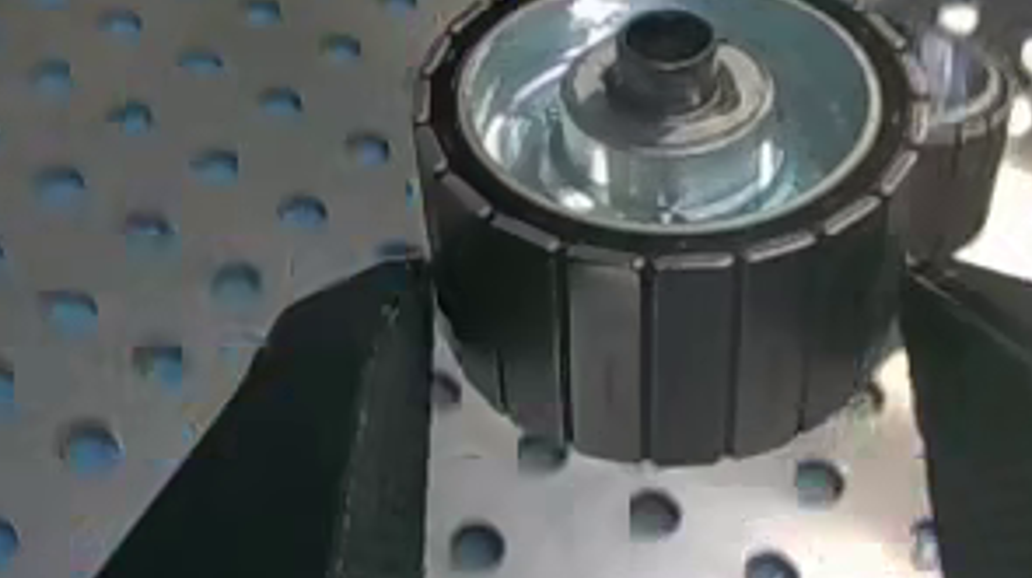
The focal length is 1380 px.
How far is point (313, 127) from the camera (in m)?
0.186
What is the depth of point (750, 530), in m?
0.154
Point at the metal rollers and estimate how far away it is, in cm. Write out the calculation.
Position in the image: (666, 197)
Edge pixels: (421, 179), (900, 239)
Size in pixels = sqrt((900 - 421)^2 + (239 - 179)^2) = 483 px
Actual size ≈ 3.5 cm
Distance = focal length * actual size / size in pixels = 1380 * 3.5 / 483 = 10.0 cm
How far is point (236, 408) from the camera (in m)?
0.081
